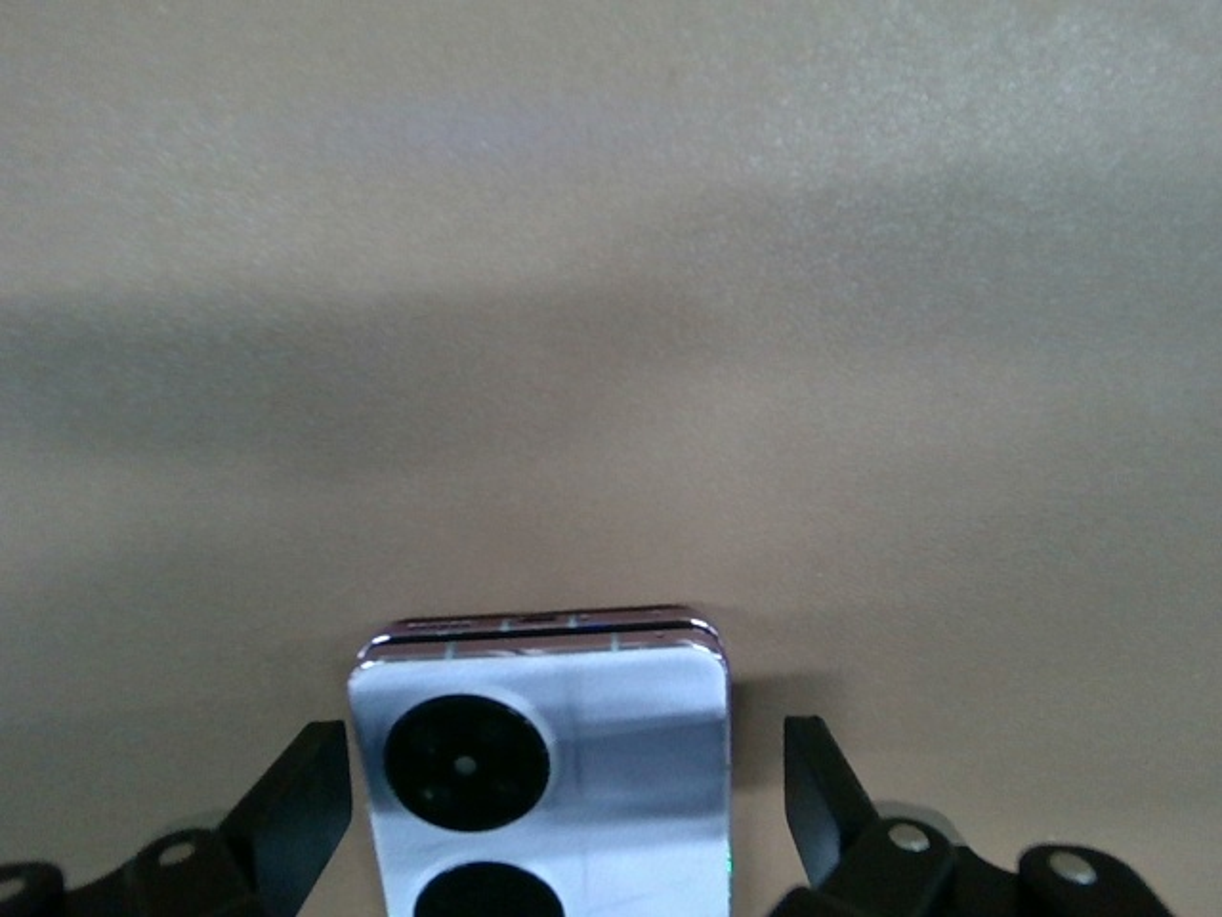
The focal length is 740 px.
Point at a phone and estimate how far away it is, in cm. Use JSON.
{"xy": [545, 753], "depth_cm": 13.9}
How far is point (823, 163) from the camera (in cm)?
12.5
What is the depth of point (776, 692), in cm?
15.5
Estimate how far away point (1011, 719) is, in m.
0.157
